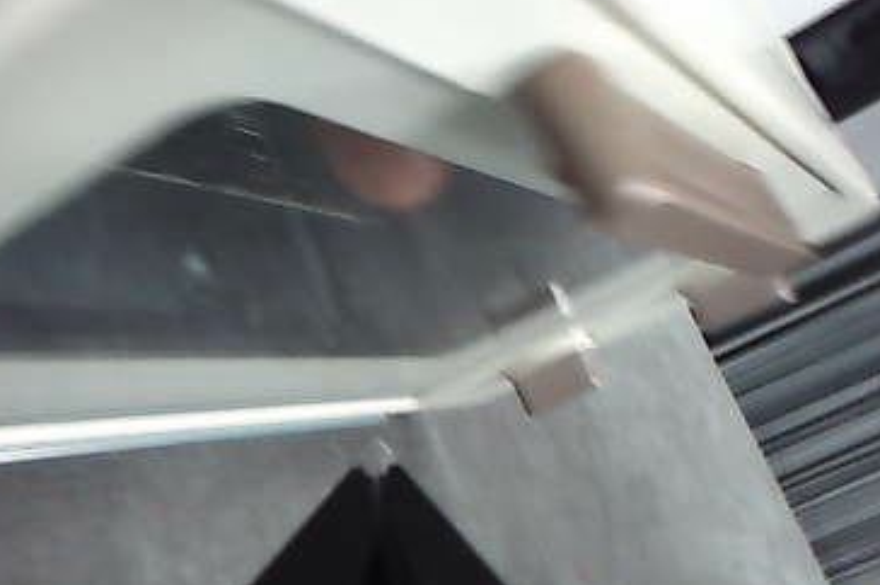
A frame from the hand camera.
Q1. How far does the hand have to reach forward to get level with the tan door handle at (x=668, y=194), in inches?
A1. 2.1 inches along the approach axis.

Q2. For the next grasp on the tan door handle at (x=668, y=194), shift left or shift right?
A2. Right, judging by the image.

